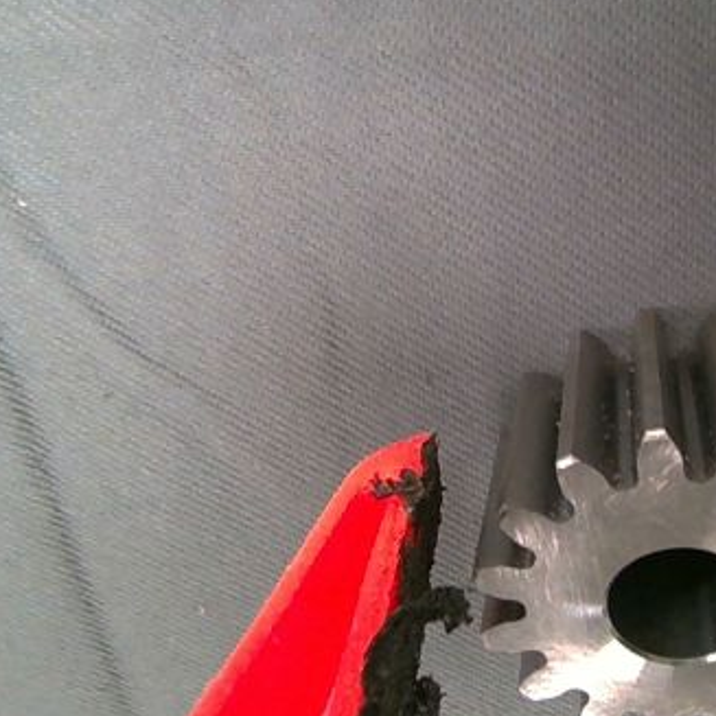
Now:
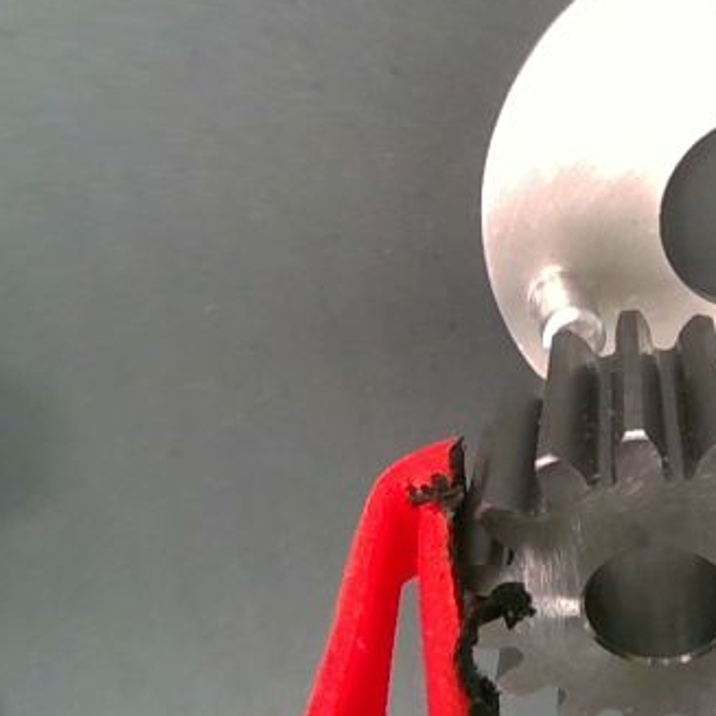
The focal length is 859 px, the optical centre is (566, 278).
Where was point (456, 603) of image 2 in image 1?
on the gripper
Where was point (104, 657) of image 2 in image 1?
out of view
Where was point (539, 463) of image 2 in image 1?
on the gripper
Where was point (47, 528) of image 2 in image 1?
out of view
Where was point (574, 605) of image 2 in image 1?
moved
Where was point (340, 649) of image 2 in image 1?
on the gripper
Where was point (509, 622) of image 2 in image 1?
on the gripper
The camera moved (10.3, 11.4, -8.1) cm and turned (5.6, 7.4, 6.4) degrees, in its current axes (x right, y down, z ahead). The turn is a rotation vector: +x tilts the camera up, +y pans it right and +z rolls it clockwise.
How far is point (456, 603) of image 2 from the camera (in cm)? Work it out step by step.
Match in image 1: it moves with the camera, so can't triangulate
Estimated depth ≈ 7.5 cm
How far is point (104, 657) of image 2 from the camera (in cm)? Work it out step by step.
Match in image 1: out of view, so can't triangulate
Estimated depth ≈ 25.6 cm
